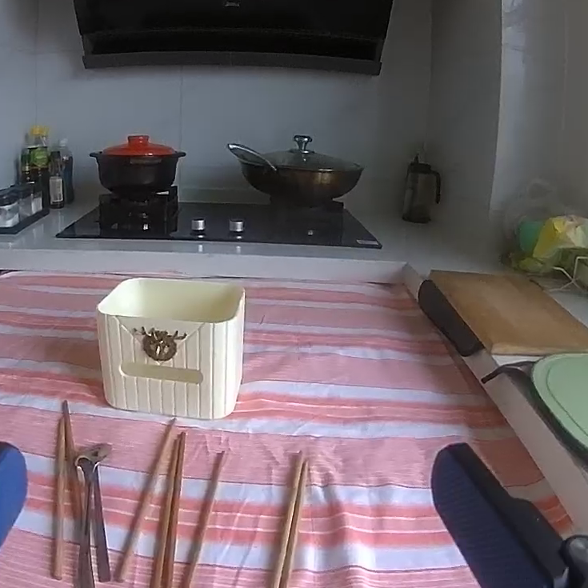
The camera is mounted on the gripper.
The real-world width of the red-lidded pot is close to 8.7 inches.
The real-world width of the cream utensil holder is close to 6.4 inches.
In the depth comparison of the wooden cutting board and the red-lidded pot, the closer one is the wooden cutting board.
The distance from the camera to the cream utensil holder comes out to 20.7 inches.
